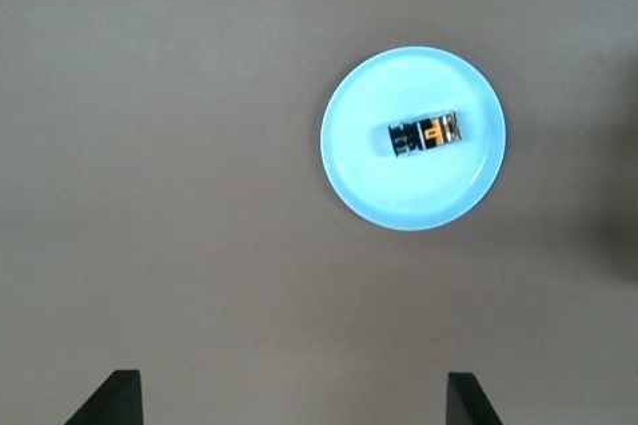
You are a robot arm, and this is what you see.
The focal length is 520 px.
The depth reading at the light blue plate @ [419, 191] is 21.6 in.
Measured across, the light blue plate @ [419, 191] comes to 7.3 in.
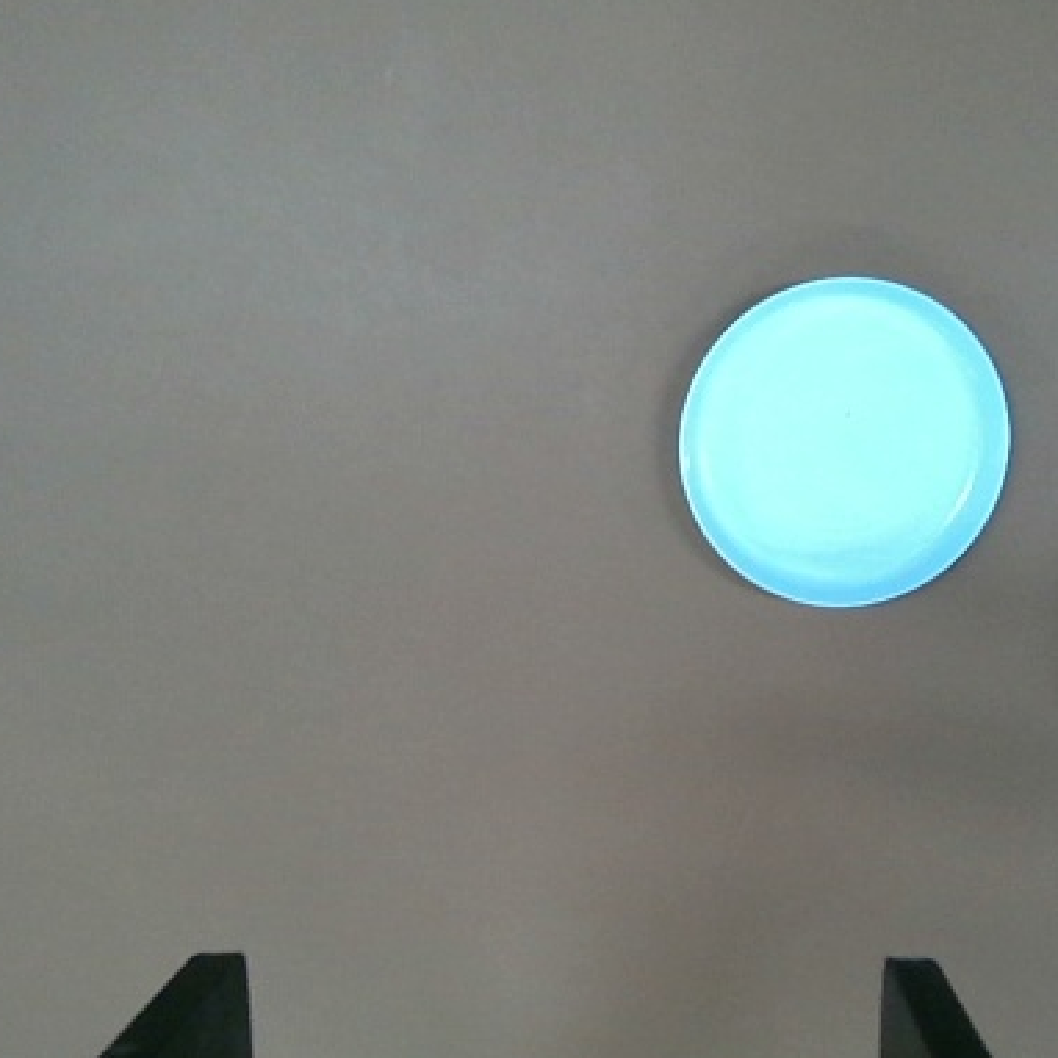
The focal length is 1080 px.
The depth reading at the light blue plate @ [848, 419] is 24.3 in.
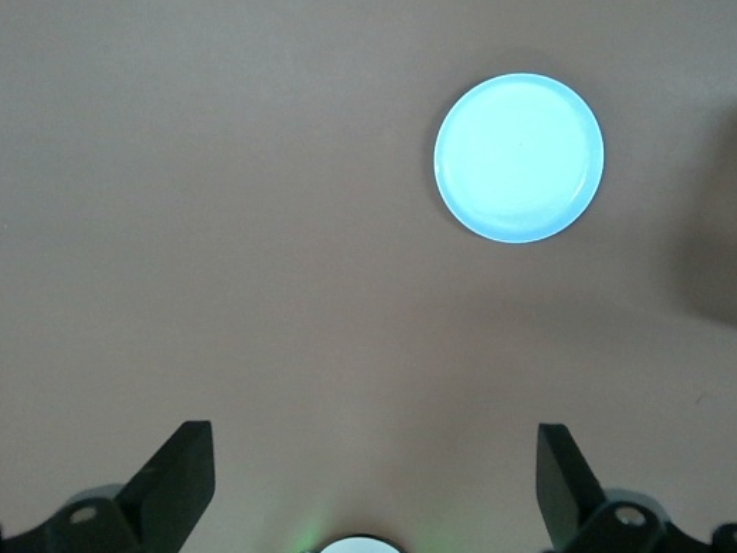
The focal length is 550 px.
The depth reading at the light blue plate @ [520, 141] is 24.3 in.
